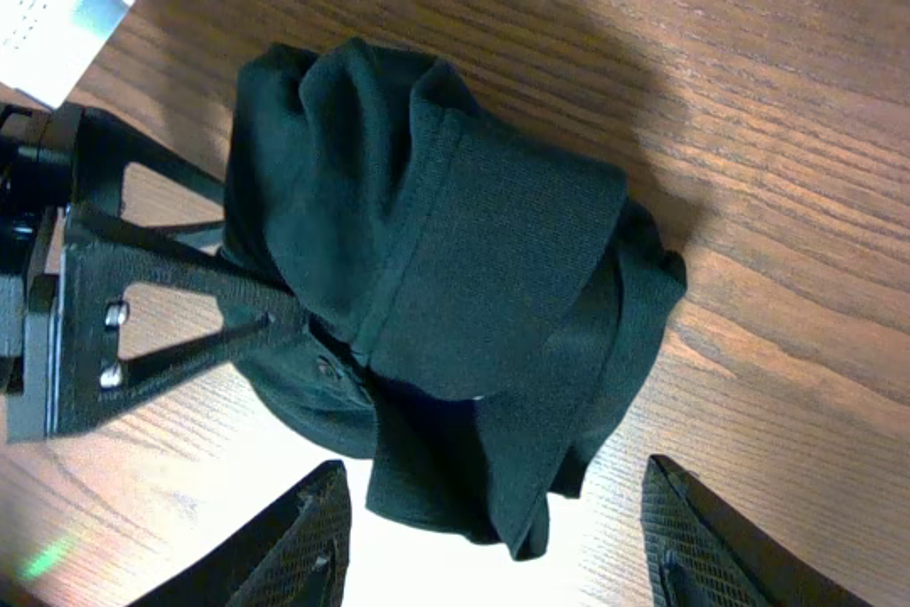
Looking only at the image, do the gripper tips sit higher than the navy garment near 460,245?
No.

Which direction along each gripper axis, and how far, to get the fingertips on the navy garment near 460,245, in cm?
Should be 1.0 centimetres left, 1.6 centimetres up and 9.2 centimetres forward.

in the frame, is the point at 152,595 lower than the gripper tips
Yes.

